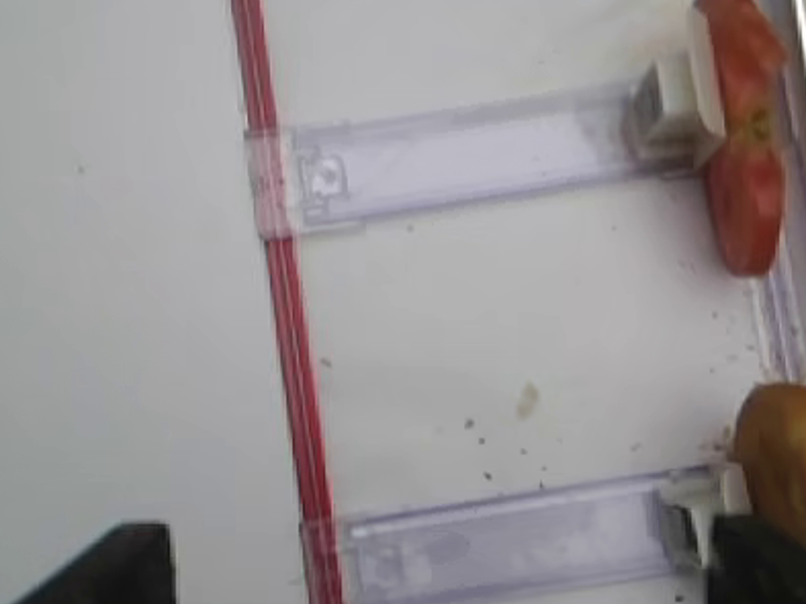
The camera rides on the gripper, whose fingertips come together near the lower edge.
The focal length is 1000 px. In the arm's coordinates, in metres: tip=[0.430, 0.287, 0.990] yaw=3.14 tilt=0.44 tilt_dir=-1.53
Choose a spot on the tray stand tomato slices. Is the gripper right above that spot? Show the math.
Tray stand tomato slices: at (745, 150)
Spot straight below the gripper: (445, 482)
Offset right in the image ≈ 0.091 m
Offset up in the image ≈ 0.101 m
Image right, in the arm's axes = (cos(yaw), sin(yaw)) = (cos(3.14), sin(3.14)) = (-1.000, 0.002)
Image up, in the arm's axes = (-sin(yaw), cos(yaw)) = (-0.002, -1.000)
Move = offset right × image right + offset up × image up = 0.091 × (-1.000, 0.002) + 0.101 × (-0.002, -1.000) = (-0.091, -0.101) m
Target = tip + move = (0.430, 0.287) + (-0.091, -0.101) = (0.339, 0.186) m
Length of the move = √((-0.091)² + (-0.101)²) = 0.136 m
Lined up (within 0.02 m)? 0.136 ≥ 0.02, so no
